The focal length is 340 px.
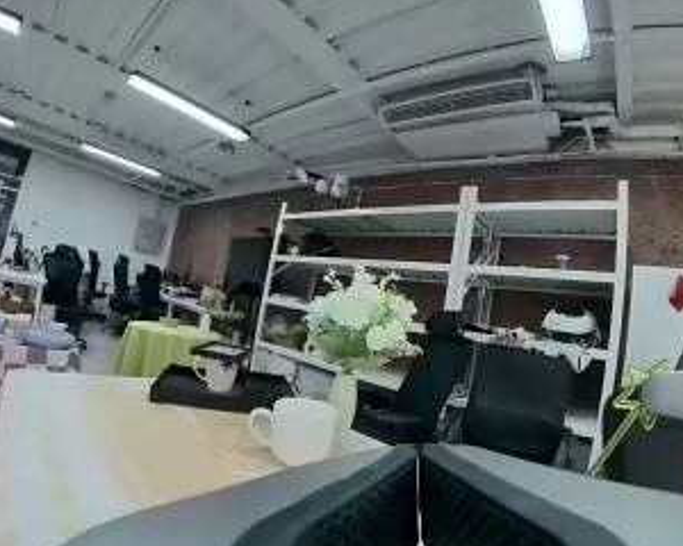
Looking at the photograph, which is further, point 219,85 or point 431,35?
point 219,85

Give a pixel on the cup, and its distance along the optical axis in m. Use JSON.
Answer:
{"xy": [294, 428], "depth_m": 0.496}

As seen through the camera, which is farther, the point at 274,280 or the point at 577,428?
the point at 274,280

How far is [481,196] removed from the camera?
2791mm

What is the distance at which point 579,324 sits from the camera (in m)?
1.623

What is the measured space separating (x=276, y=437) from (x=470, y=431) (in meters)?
1.354

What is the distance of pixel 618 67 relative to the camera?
57.19 inches

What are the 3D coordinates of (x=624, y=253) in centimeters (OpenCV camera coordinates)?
(150.7, -11.6, 145.8)

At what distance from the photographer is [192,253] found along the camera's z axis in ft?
18.435

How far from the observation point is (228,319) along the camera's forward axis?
163.56 inches

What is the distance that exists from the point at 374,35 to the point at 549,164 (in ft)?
5.613

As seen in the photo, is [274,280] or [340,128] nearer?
[340,128]

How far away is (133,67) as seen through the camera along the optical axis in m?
2.955

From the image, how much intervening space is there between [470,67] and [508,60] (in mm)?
292

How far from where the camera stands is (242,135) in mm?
3252

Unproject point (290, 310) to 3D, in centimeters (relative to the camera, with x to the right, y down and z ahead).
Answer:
(-54.5, 39.4, 367.1)

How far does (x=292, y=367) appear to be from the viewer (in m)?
3.704

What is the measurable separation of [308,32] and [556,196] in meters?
2.235
